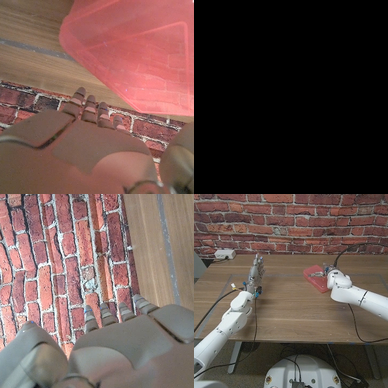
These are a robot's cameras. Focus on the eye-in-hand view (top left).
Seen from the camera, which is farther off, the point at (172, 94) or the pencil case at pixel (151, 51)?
point at (172, 94)
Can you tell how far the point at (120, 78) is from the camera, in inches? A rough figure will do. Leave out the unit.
5
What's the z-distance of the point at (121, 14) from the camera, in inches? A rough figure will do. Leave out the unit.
3
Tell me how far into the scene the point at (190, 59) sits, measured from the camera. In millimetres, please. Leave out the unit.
75
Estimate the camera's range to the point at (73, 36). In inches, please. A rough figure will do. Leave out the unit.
4
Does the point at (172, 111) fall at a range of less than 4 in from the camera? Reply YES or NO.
NO
